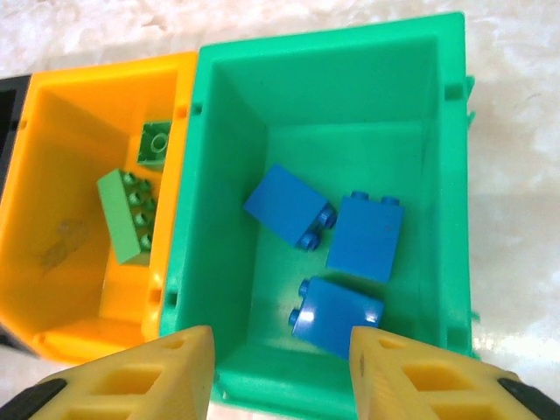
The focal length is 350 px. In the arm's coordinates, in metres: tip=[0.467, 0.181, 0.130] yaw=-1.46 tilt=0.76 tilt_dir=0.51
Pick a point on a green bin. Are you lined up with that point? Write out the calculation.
Green bin: at (227, 175)
Spot straight below the gripper: (338, 322)
Offset right in the image ≈ -0.052 m
Offset up in the image ≈ 0.075 m
Image right, in the arm's axes = (cos(yaw), sin(yaw)) = (cos(-1.46), sin(-1.46)) = (0.111, -0.994)
Image up, in the arm's axes = (-sin(yaw), cos(yaw)) = (0.994, 0.111)
Move = offset right × image right + offset up × image up = -0.052 × (0.111, -0.994) + 0.075 × (0.994, 0.111) = (0.069, 0.060) m
Target = tip + move = (0.467, 0.181) + (0.069, 0.060) = (0.536, 0.241) m
Distance to move = √(0.069² + 0.060²) = 0.091 m
Lined up (within 0.02 m)? 0.091 ≥ 0.02, so no
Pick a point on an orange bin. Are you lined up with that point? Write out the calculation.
Orange bin: at (61, 157)
Spot straight below the gripper: (338, 322)
Offset right in the image ≈ -0.172 m
Offset up in the image ≈ 0.100 m
Image right, in the arm's axes = (cos(yaw), sin(yaw)) = (cos(-1.46), sin(-1.46)) = (0.111, -0.994)
Image up, in the arm's axes = (-sin(yaw), cos(yaw)) = (0.994, 0.111)
Move = offset right × image right + offset up × image up = -0.172 × (0.111, -0.994) + 0.100 × (0.994, 0.111) = (0.080, 0.182) m
Target = tip + move = (0.467, 0.181) + (0.080, 0.182) = (0.547, 0.363) m
Distance to move = √(0.080² + 0.182²) = 0.199 m
Lined up (within 0.02 m)? 0.199 ≥ 0.02, so no
